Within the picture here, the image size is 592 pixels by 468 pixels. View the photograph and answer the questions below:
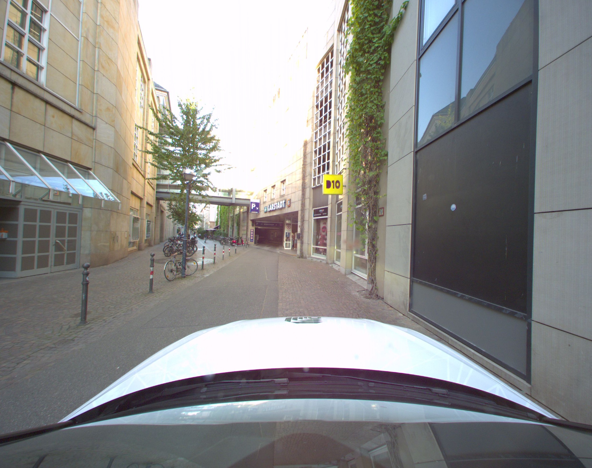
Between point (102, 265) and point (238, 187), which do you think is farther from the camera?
point (238, 187)

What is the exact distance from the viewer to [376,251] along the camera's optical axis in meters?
5.79

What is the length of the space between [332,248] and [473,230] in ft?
29.7

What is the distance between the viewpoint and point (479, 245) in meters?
2.73

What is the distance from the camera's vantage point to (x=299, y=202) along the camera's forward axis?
15884mm

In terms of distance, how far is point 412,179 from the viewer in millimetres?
4211

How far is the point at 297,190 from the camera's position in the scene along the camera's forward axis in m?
16.2

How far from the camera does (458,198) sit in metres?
3.11

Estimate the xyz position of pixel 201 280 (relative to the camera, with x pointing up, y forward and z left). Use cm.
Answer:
(-164, 779, 346)

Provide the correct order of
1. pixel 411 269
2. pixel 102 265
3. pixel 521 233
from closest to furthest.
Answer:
pixel 521 233 < pixel 411 269 < pixel 102 265

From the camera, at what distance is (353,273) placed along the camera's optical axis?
8.50m

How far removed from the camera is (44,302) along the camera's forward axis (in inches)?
189

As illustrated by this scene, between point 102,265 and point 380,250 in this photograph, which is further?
point 102,265

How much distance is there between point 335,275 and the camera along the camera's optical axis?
27.6 ft

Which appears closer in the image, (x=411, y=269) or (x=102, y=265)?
(x=411, y=269)

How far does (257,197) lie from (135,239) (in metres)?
12.8

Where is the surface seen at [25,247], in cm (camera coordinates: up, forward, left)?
(-45, 680, 843)

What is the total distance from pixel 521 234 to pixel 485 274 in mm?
620

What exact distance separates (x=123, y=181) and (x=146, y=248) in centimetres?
1027

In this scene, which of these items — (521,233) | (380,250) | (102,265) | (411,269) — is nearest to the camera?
(521,233)

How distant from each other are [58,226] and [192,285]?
5.49 m

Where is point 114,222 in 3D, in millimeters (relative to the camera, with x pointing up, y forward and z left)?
(472, 10147, 8526)

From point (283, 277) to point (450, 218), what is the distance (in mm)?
5682
